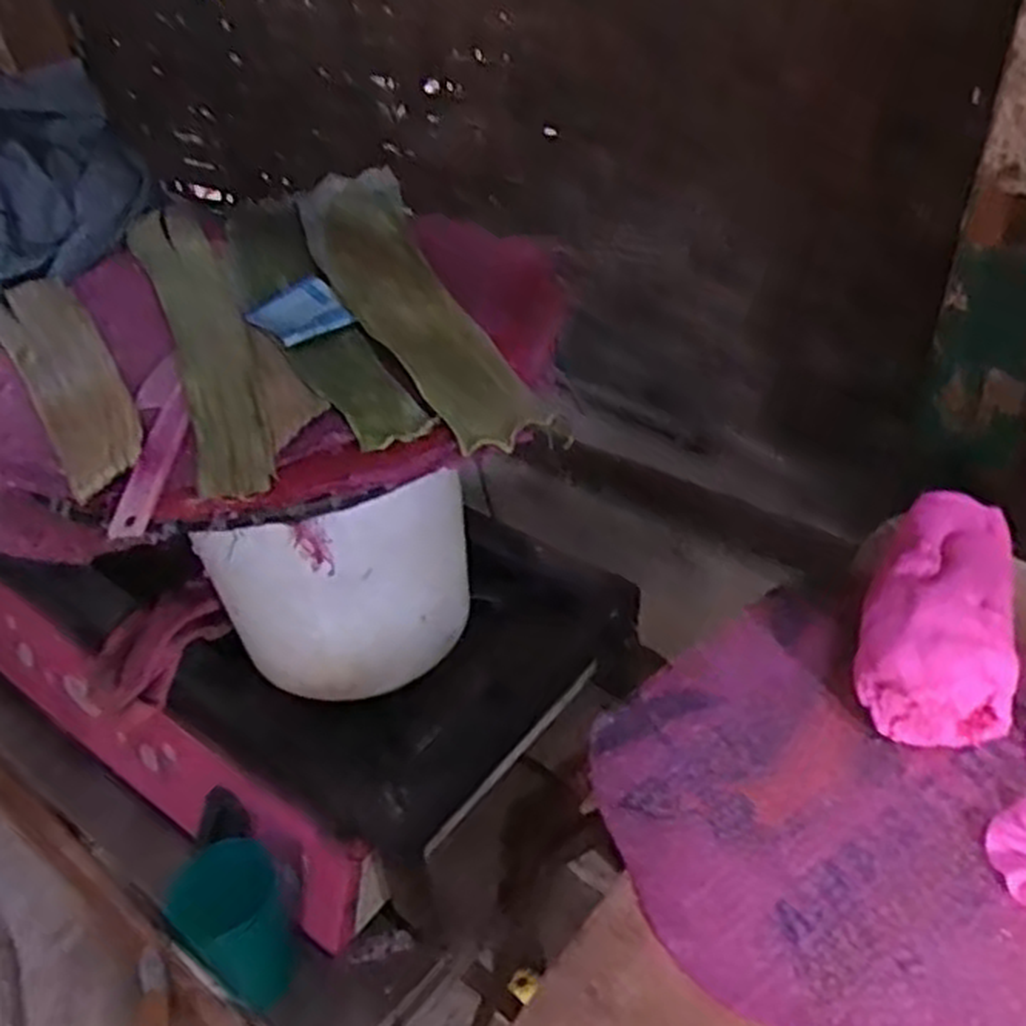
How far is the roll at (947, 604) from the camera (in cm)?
63.5
